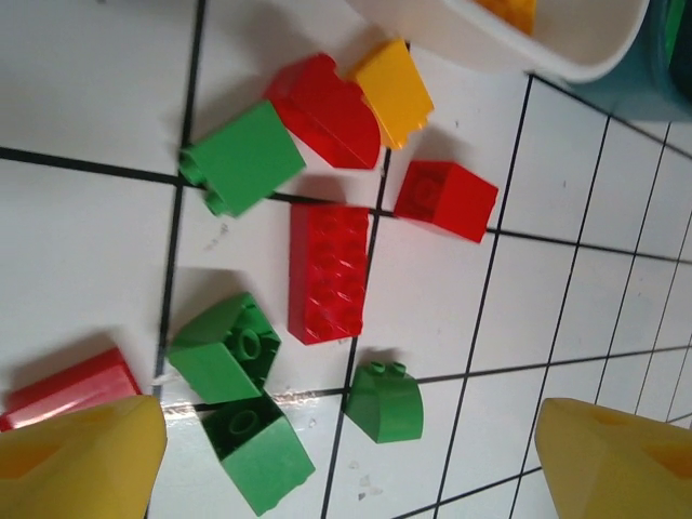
[request] How about the red lego located at x=328, y=233, does it exceed 0.8 in across?
[reply] yes
[request] Width of the green lego located at x=243, y=161 please.
[reply] approx. 1.5 in
[request] The length of the red lego located at x=328, y=233 is what?
[reply] approx. 2.5 in
[request] Say the depth of the red lego located at x=328, y=233.
[reply] approx. 7.5 in
[request] Find the real distance, not the image one, between the green lego located at x=243, y=161 and the red lego located at x=328, y=233.
[reply] approx. 1.9 in
